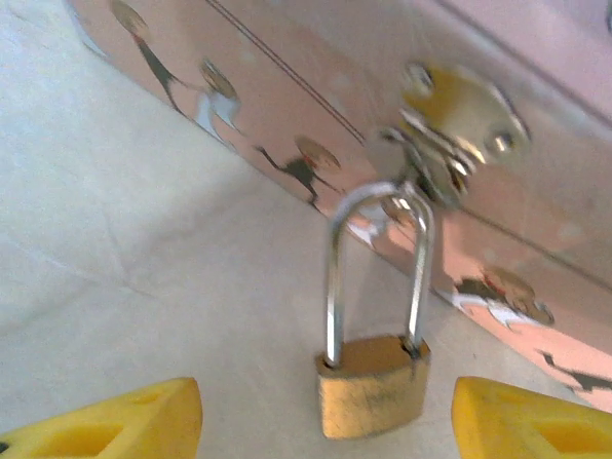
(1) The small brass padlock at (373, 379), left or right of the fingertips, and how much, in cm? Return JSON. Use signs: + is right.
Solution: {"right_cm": 1.2}
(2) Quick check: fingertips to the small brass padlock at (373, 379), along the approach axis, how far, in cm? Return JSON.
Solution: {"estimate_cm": 0.7}
